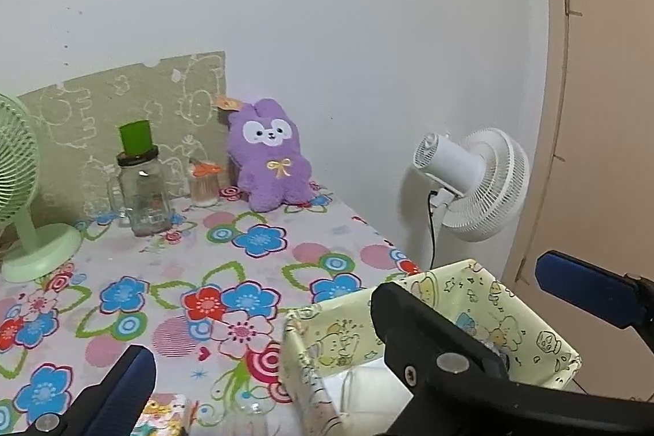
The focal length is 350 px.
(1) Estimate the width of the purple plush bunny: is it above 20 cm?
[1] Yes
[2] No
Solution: [2] No
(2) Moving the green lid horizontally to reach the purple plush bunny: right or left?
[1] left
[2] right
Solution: [2] right
